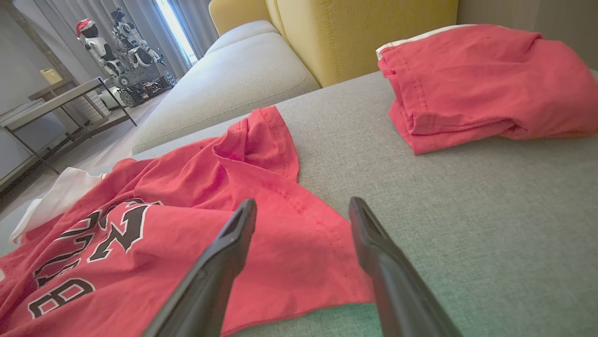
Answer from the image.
What distance separates the point at (176, 18) from the yellow backrest @ (355, 32)? Answer: The distance is about 3534 millimetres.
need distance the point at (274, 48) to the point at (62, 133) Answer: I'd say 2699 millimetres.
Please report the distance between the lens and the yellow backrest @ (355, 32). Answer: Its depth is about 472 millimetres.
Estimate depth: the point at (336, 193). Answer: 193 millimetres from the camera.
How far away does the point at (490, 112) sit from the point where this was shot? Answer: It's about 168 millimetres away.
How far back from the lens is the point at (274, 48)? Answer: I'd estimate 883 millimetres.
In the actual world, the point at (447, 116) is how far from the point at (276, 52)? Answer: Straight line: 794 millimetres.
